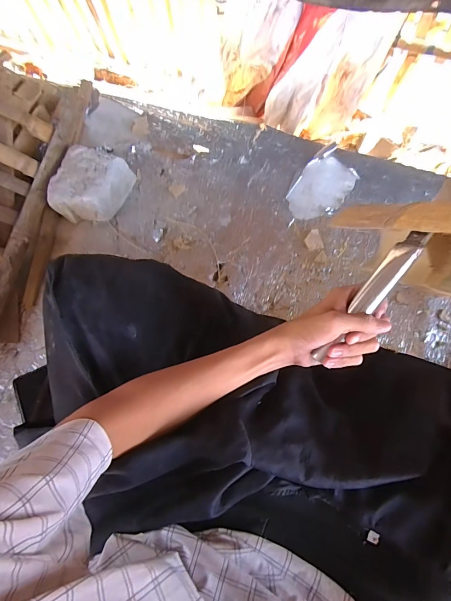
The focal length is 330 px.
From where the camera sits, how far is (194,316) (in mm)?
500

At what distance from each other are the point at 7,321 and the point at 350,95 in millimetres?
1173

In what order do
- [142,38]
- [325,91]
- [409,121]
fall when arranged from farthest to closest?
[142,38] > [409,121] > [325,91]

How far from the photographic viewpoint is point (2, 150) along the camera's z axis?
625 mm

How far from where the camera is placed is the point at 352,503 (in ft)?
1.296

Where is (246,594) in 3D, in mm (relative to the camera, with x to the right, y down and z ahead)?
(22, 309, 352)

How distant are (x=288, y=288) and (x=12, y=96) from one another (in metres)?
0.670

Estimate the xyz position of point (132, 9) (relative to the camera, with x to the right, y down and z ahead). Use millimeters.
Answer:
(-372, -1160, 1334)

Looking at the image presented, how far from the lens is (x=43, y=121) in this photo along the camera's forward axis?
0.673 m

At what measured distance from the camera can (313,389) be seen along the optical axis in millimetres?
473

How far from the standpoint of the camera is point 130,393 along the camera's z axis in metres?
0.404

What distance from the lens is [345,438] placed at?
0.430 metres

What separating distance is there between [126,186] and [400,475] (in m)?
0.654

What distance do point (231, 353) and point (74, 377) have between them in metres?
0.207

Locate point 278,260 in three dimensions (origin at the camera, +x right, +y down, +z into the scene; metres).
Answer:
(0.105, -0.078, 0.661)

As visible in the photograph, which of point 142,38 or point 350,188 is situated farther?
point 142,38

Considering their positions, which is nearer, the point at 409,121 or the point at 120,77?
the point at 409,121

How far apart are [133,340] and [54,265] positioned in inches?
6.30

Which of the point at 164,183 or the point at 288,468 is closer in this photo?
the point at 288,468

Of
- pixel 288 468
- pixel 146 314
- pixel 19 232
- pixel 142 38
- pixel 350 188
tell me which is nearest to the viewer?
pixel 288 468

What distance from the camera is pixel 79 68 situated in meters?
1.522

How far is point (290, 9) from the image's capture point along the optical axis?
3.053ft

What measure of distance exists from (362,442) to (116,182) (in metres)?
0.592
